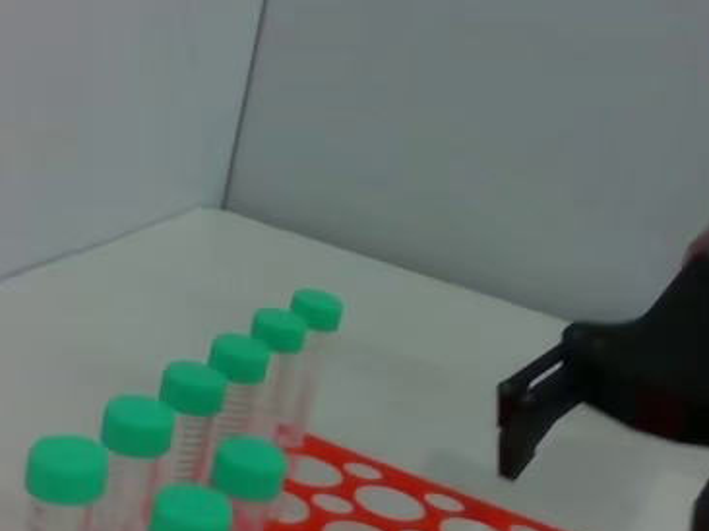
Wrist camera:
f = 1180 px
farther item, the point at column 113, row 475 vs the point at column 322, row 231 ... The point at column 322, row 231
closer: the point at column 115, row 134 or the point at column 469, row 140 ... The point at column 115, row 134
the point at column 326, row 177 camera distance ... 96 centimeters
